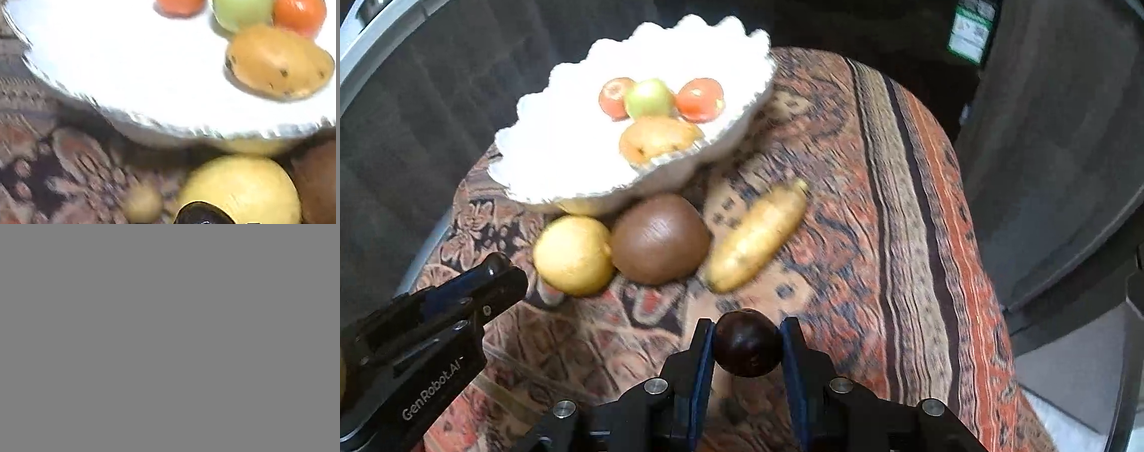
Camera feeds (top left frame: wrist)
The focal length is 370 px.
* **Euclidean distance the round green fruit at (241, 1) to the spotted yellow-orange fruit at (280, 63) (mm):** 62
